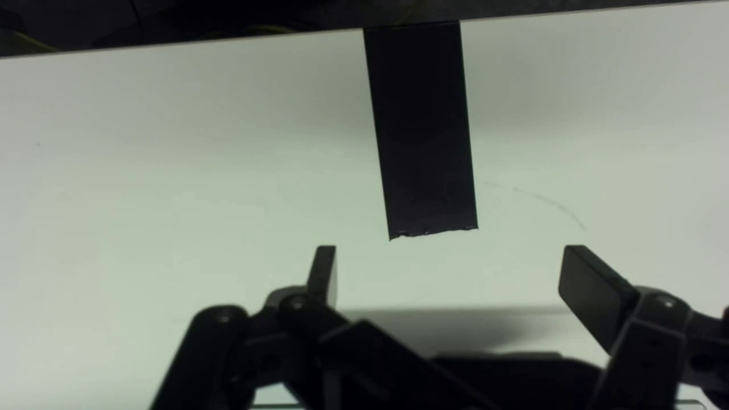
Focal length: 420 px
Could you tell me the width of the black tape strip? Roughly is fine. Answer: Looks like 5 centimetres.
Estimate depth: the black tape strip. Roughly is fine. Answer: The camera is 22 centimetres from the black tape strip.
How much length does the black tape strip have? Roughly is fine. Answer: It measures roughly 11 centimetres.
